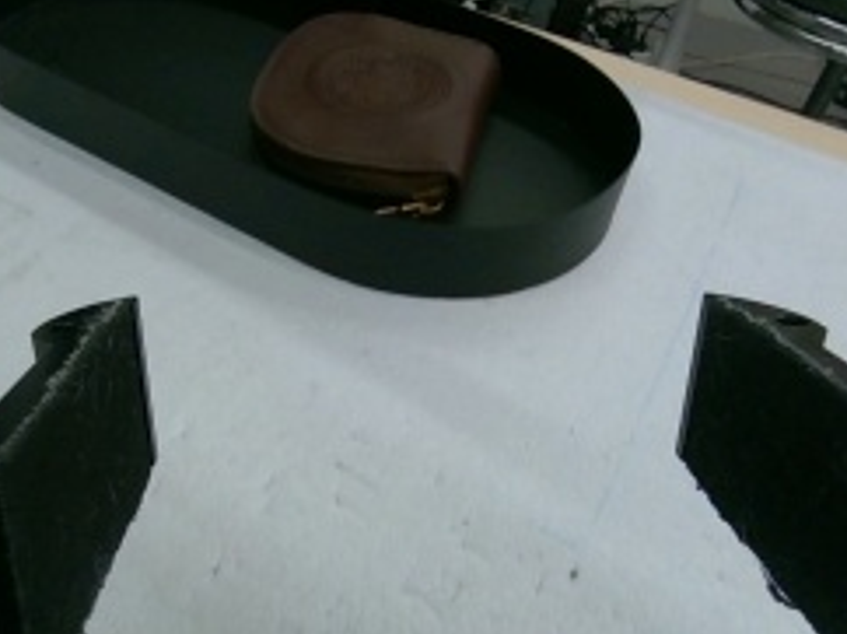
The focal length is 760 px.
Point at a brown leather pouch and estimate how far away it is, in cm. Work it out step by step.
Pixel: (376, 85)
Edge pixels: (261, 75), (479, 142)
Size in the image = √((479 − 261)² + (142 − 75)²) = 228 px
Physical size ≈ 8.5 cm
Depth = focal length × physical size / size in the image = 760 × 8.5 / 228 = 28.3 cm
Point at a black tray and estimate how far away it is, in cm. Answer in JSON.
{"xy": [117, 50], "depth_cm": 34.5}
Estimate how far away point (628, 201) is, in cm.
29.7
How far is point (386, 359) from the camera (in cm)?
23.0
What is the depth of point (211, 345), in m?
0.228
